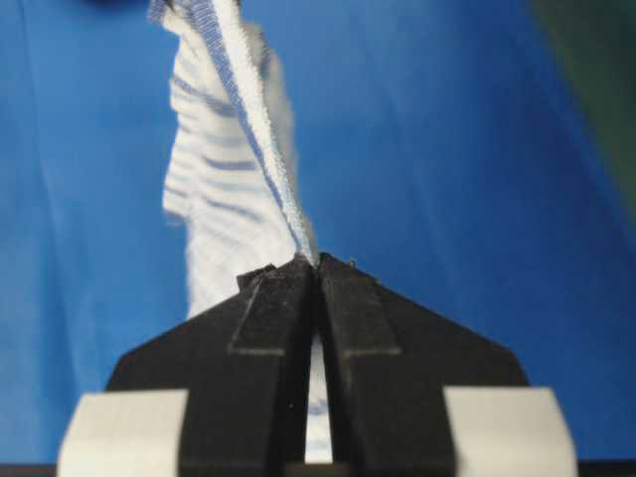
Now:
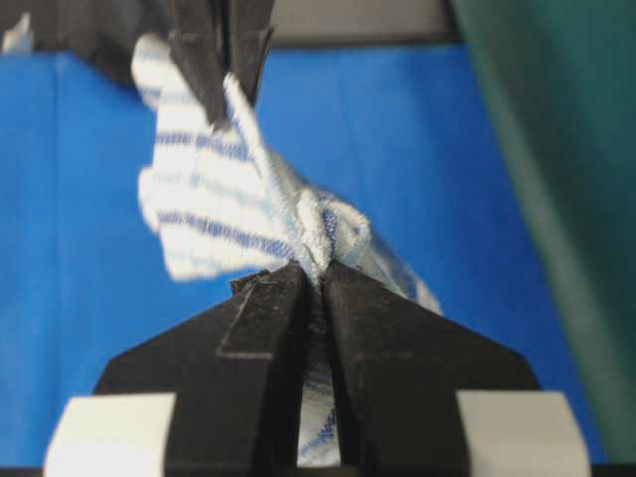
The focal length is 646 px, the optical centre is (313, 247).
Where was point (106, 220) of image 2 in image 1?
[80, 118]
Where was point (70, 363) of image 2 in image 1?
[59, 278]
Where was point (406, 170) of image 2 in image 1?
[417, 13]
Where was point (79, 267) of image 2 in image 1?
[56, 175]
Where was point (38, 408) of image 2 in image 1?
[32, 330]
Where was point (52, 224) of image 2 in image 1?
[21, 131]
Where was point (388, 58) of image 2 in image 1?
out of view
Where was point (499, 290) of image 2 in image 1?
[539, 138]
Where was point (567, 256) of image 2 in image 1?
[618, 82]
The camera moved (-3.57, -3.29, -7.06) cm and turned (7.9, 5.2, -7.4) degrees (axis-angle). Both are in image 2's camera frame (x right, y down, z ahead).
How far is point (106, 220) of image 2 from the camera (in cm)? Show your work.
Same point in image 1: (80, 118)
Lens distortion: small
Without the rotation = (80, 118) rotated by (-7.9, -5.2, 7.4) degrees = (31, 173)
Parallax in x = 31 - 106 = -75 px
Pixels from centre = 31 - 313 = -282 px
Depth = (focal length * move right - pixels from centre * move ahead) / parallax = (646 * (-3.57) - (-282) * (-7.06)) / (-75) = (-2306.22 - 1990.92) / (-75) = -4297.14 / (-75) = 57.3 cm
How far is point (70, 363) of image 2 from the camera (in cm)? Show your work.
Same point in image 1: (59, 278)
Lens distortion: small
Without the rotation = (59, 278) rotated by (-7.9, -5.2, 7.4) degrees = (-23, 332)
Parallax in x = -23 - 70 = -93 px
Pixels from centre = -23 - 313 = -336 px
Depth = (focal length * move right - pixels from centre * move ahead) / parallax = (646 * (-3.57) - (-336) * (-7.06)) / (-93) = (-2306.22 - 2372.16) / (-93) = -4678.38 / (-93) = 50.3 cm
